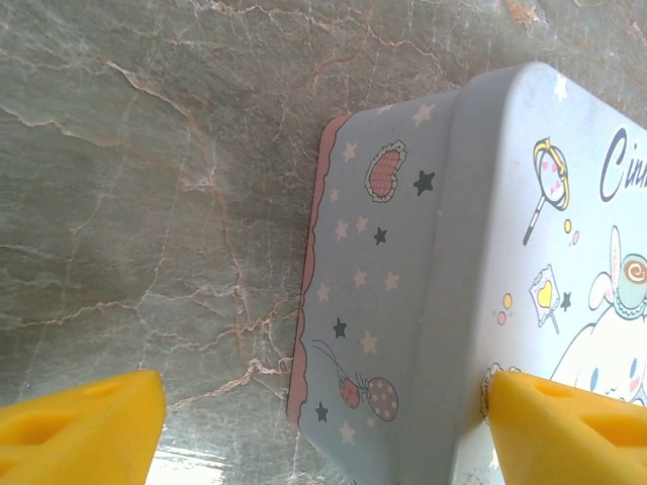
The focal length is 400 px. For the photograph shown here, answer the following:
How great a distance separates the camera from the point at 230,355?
135 millimetres

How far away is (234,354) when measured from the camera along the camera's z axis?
13.6cm

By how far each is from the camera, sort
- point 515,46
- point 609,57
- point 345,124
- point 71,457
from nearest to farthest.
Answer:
1. point 71,457
2. point 345,124
3. point 515,46
4. point 609,57

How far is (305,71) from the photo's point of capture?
0.14 m

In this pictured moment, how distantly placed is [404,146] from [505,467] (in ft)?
0.27

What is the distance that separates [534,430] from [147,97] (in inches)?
4.85

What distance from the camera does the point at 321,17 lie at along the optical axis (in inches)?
5.52

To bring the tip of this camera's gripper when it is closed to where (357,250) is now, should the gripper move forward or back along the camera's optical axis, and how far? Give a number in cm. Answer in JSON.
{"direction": "forward", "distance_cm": 2.9}

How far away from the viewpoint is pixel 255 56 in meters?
0.13

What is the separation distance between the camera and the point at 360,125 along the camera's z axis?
0.417 ft

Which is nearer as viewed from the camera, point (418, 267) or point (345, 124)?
point (418, 267)

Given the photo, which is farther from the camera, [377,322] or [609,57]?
[609,57]

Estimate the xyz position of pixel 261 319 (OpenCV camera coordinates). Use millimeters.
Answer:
(-20, 27, 141)

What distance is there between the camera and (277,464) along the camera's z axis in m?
0.15

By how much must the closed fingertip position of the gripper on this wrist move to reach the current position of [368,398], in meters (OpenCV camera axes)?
(0.013, 0.010, 0.019)

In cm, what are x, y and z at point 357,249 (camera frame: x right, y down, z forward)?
(1.2, 0.2, 12.3)

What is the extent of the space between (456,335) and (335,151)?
7.6cm

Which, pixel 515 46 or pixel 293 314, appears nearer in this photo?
pixel 293 314

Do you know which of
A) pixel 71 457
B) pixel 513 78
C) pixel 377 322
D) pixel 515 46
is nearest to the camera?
pixel 71 457

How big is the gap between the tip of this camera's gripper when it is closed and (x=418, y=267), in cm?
3.8

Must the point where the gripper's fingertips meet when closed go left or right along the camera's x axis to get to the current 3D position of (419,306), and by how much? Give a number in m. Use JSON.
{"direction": "right", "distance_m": 0.024}

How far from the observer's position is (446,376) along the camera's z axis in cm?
9.1

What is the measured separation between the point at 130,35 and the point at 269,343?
0.344ft

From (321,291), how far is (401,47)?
106 mm

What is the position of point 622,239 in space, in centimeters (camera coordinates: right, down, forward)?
(9.6, -0.1, 12.5)

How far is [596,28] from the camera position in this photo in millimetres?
257
